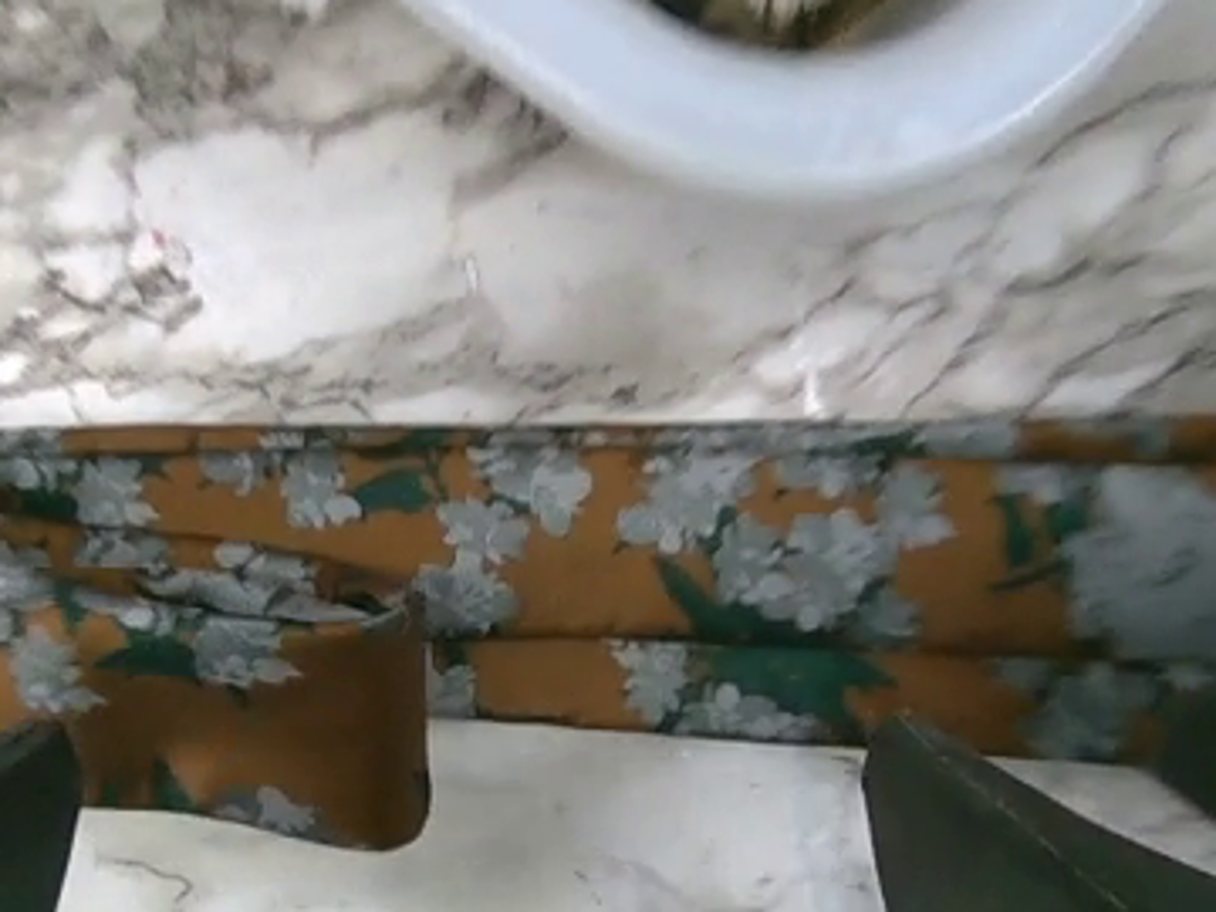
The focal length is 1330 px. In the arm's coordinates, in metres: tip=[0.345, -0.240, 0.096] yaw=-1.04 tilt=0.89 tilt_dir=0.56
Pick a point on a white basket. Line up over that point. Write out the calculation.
White basket: at (1028, 25)
Where the gripper would land: (508, 700)
Gap right in the image ≈ 0.055 m
Gap up in the image ≈ 0.071 m
Image right, in the arm's axes = (cos(yaw), sin(yaw)) = (cos(-1.04), sin(-1.04)) = (0.506, -0.862)
Image up, in the arm's axes = (-sin(yaw), cos(yaw)) = (0.862, 0.506)
Move = gap right × image right + gap up × image up = 0.055 × (0.506, -0.862) + 0.071 × (0.862, 0.506) = (0.089, -0.011) m
Goal = tip + move = (0.345, -0.240) + (0.089, -0.011) = (0.434, -0.251) m
Length of the move = √(0.089² + (-0.011)²) = 0.090 m
Already lined up (within 0.02 m)? 0.090 ≥ 0.02, so no
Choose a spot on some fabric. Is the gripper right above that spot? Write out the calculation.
Fabric: at (396, 575)
Where the gripper would land: (508, 700)
Gap right in the image ≈ -0.019 m
Gap up in the image ≈ 0.021 m
Image right, in the arm's axes = (cos(yaw), sin(yaw)) = (cos(-1.04), sin(-1.04)) = (0.506, -0.862)
Image up, in the arm's axes = (-sin(yaw), cos(yaw)) = (0.862, 0.506)
Move = gap right × image right + gap up × image up = -0.019 × (0.506, -0.862) + 0.021 × (0.862, 0.506) = (0.008, 0.027) m
Goal = tip + move = (0.345, -0.240) + (0.008, 0.027) = (0.353, -0.213) m
Length of the move = √(0.008² + 0.027²) = 0.028 m
Lined up (within 0.02 m)? 0.028 ≥ 0.02, so no
